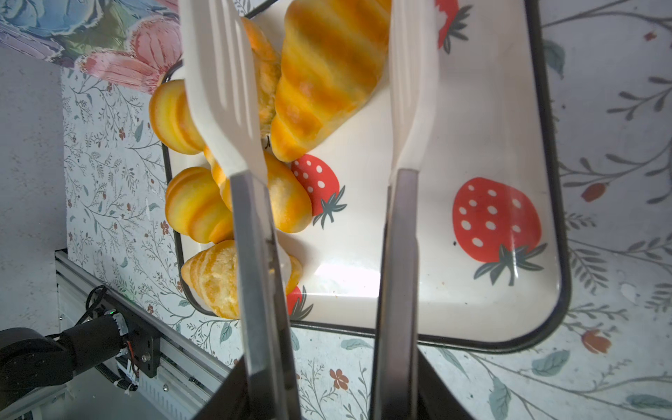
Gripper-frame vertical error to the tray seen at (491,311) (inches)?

down by 1.5

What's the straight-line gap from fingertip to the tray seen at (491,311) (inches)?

4.6

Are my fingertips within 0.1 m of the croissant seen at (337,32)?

No

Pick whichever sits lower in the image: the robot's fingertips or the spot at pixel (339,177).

The robot's fingertips

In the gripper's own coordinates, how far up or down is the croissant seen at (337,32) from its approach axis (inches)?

up by 4.4

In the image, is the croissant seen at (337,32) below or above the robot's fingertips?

Above

